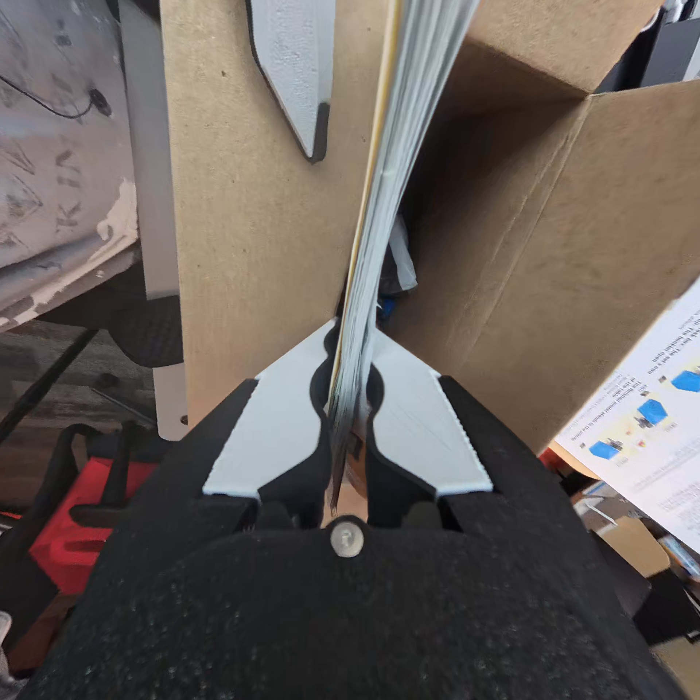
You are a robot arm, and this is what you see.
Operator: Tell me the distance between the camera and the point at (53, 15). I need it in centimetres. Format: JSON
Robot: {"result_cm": 24.8}
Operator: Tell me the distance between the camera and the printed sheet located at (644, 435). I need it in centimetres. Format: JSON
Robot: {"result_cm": 38.1}
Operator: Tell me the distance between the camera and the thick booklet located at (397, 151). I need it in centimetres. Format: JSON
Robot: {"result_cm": 6.7}
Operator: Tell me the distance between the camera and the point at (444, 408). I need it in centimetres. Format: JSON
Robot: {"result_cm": 8.4}
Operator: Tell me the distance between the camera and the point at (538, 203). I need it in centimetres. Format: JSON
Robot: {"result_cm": 14.4}
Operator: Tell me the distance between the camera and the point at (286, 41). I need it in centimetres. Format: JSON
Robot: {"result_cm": 7.3}
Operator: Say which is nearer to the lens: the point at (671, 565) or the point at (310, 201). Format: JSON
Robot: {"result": "point at (310, 201)"}
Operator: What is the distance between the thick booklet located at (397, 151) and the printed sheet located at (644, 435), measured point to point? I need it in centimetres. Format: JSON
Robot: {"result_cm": 51.1}
